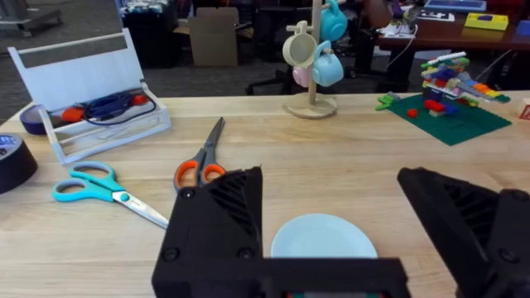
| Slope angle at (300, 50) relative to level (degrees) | 72° |
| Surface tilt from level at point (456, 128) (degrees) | 1° |
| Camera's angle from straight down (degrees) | 54° |
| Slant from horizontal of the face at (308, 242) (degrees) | 2° |
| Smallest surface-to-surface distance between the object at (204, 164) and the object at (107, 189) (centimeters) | 4.4 centimetres |
